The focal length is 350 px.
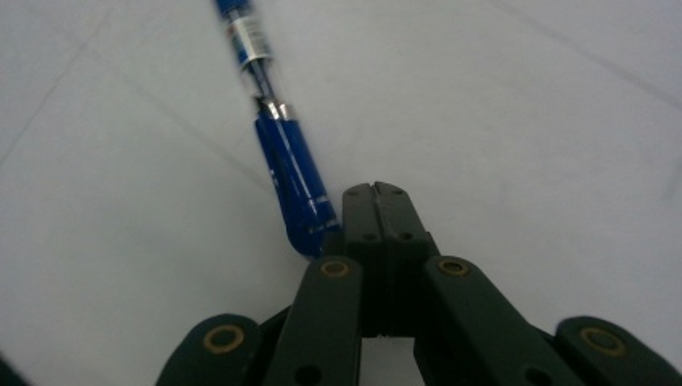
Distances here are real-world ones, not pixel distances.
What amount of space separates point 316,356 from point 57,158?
13.8 centimetres

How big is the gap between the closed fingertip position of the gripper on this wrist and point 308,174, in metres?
0.025

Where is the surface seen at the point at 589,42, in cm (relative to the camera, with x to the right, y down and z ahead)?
(8.0, -4.8, 11.1)

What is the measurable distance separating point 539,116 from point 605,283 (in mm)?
55

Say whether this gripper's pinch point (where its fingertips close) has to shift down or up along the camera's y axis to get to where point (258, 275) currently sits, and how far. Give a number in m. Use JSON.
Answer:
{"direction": "down", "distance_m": 0.020}

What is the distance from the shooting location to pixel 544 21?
0.371 ft

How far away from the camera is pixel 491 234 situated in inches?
4.36

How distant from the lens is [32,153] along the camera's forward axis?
5.26 inches

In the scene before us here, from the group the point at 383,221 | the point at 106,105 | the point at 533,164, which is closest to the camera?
the point at 383,221

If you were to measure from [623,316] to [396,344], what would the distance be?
70mm

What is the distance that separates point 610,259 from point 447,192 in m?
0.053

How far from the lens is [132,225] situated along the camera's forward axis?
0.415 ft

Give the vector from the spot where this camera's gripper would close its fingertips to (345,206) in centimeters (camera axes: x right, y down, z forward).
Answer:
(-0.8, -0.5, -2.3)

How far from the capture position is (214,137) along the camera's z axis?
0.125 meters

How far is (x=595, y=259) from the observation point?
0.107 metres

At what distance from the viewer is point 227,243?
12.1cm

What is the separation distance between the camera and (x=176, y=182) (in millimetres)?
125

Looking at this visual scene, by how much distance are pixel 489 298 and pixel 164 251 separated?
10.8 cm

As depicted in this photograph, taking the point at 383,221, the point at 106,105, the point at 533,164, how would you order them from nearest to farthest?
the point at 383,221 < the point at 533,164 < the point at 106,105

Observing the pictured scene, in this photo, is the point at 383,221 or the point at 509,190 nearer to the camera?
the point at 383,221

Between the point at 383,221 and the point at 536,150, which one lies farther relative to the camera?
the point at 536,150

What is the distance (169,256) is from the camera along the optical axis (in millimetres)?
124

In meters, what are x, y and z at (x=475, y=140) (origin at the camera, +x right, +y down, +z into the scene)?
(0.044, -0.017, 0.114)

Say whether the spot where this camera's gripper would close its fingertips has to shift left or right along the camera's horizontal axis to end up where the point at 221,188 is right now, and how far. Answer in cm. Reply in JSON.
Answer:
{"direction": "left", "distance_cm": 5.1}

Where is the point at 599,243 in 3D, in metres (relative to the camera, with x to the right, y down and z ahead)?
(0.080, 0.015, 0.107)

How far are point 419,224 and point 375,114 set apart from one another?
1.95 inches

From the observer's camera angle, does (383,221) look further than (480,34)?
No
